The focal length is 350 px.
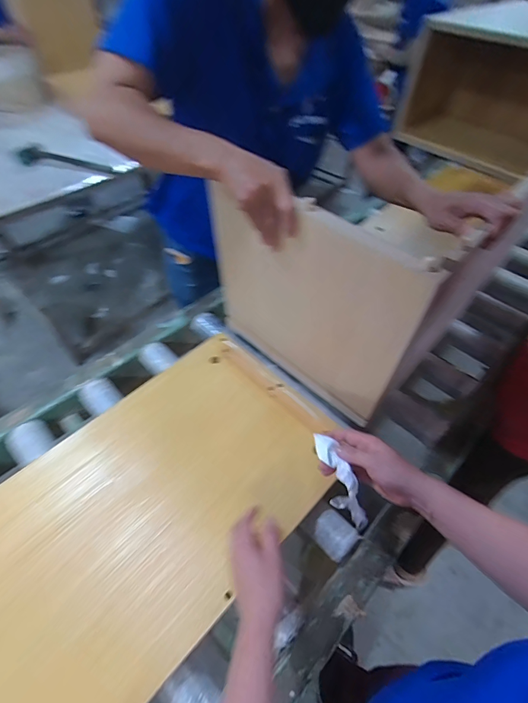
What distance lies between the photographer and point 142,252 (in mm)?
2031

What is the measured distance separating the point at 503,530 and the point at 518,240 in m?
0.976

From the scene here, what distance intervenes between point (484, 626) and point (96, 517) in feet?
3.912

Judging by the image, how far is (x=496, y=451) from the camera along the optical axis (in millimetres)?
748

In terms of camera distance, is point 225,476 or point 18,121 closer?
point 225,476

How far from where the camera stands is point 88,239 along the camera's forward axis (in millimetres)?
2307

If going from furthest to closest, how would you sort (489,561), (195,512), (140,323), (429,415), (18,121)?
(140,323)
(18,121)
(429,415)
(195,512)
(489,561)

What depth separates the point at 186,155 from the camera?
49.0 centimetres

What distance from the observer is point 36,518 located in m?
0.546

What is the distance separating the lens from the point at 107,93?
1.601ft

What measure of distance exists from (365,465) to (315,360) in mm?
229

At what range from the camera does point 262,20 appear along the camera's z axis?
0.511 meters

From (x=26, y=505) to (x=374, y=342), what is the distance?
0.607 meters

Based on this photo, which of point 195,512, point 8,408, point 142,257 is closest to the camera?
point 195,512

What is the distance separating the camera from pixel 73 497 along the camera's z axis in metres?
0.581

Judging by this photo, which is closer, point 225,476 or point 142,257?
point 225,476

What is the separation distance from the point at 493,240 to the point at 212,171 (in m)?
0.389

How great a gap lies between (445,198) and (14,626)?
82.7 cm

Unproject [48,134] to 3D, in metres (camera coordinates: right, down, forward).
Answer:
(-0.715, -0.723, 1.162)

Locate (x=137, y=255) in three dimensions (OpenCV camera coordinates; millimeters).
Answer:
(-736, -559, 2041)

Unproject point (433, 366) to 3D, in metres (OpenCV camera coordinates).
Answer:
(0.391, 0.033, 0.804)

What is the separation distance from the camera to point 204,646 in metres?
0.515

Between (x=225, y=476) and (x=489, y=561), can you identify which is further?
(x=225, y=476)
